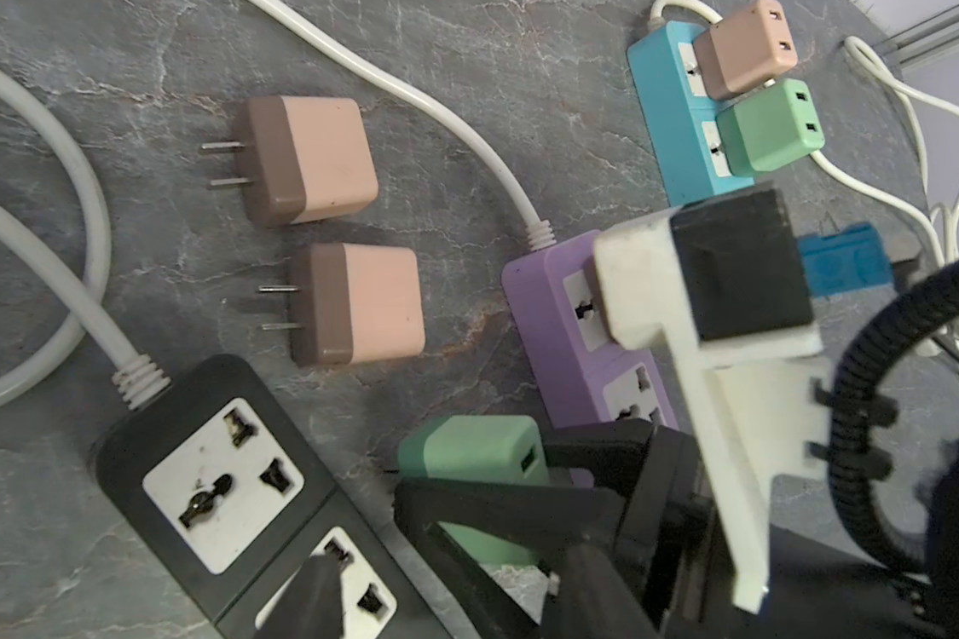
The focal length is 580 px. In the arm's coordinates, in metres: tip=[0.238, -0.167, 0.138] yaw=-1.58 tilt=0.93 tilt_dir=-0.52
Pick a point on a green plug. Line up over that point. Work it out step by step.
Green plug: at (477, 457)
Spot straight below the gripper: (256, 532)
Gap right in the image ~ 0.064 m
Gap up in the image ~ 0.020 m
Image right, in the arm's axes = (cos(yaw), sin(yaw)) = (cos(-1.58), sin(-1.58)) = (-0.009, -1.000)
Image up, in the arm's axes = (-sin(yaw), cos(yaw)) = (1.000, -0.009)
Move = gap right * image right + gap up * image up = 0.064 * (-0.009, -1.000) + 0.020 * (1.000, -0.009) = (0.019, -0.064) m
Goal = tip + move = (0.238, -0.167) + (0.019, -0.064) = (0.257, -0.231) m
Distance to move = sqrt(0.019**2 + (-0.064)**2) = 0.067 m
Lined up before the move (within 0.02 m)? 0.067 >= 0.02, so no
